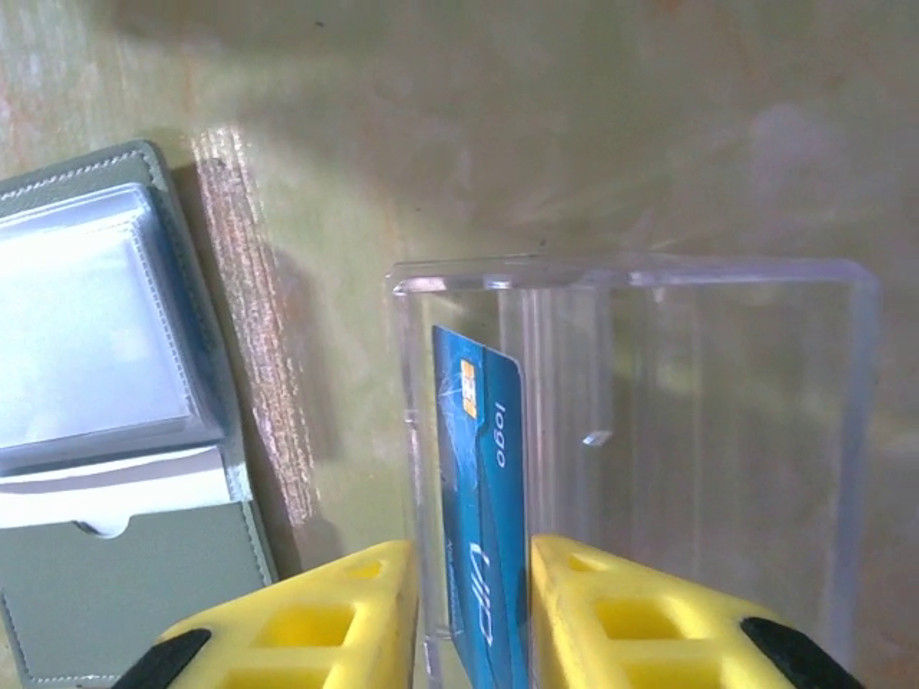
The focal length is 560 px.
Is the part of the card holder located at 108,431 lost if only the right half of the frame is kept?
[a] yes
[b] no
a
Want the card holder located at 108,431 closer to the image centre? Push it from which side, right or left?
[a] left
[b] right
a
